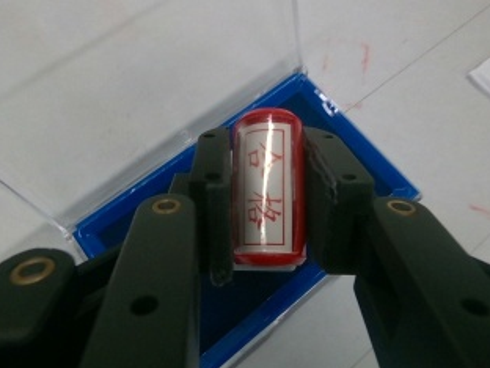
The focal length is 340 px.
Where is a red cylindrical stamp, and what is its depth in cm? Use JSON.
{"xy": [267, 159], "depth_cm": 10.4}
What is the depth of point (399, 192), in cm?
15.4
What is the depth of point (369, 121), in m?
0.18
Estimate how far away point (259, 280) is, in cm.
14.3
